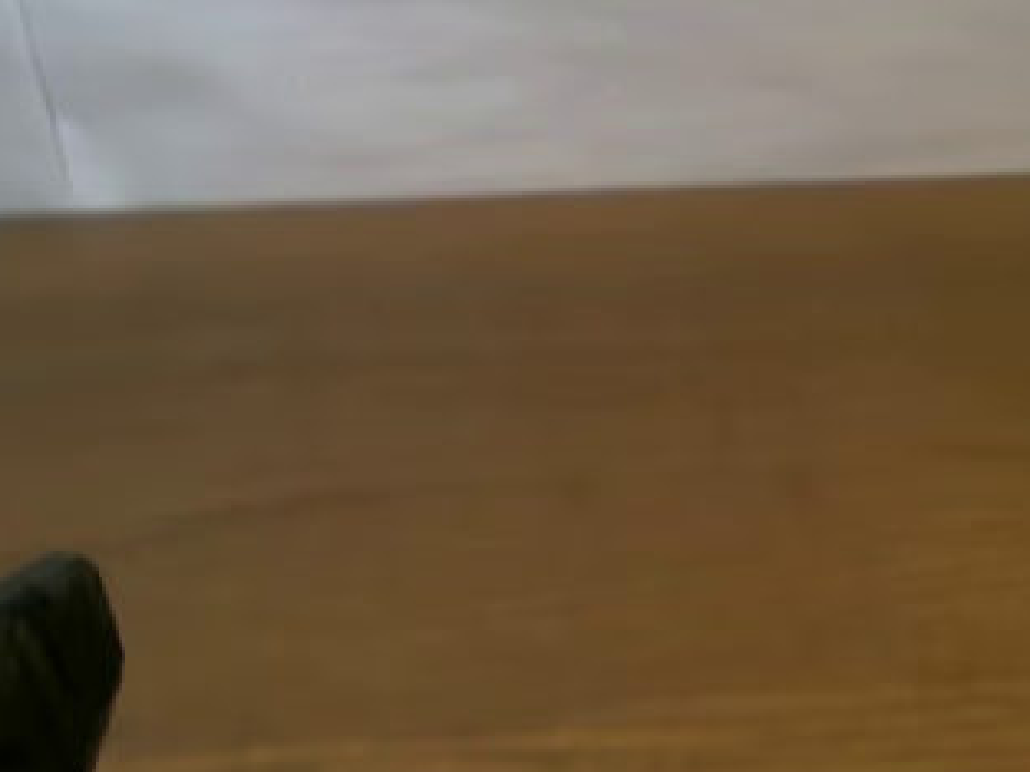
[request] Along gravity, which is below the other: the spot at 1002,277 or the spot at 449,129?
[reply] It's the spot at 1002,277.
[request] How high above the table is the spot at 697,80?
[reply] Its height is 7.1 centimetres.
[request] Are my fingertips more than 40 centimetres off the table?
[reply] No
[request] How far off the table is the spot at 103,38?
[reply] It's 10.7 centimetres up.
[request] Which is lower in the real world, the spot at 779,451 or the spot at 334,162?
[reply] It's the spot at 779,451.
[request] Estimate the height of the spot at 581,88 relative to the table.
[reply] Its height is 6.8 centimetres.
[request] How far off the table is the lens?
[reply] It's 30.7 centimetres up.
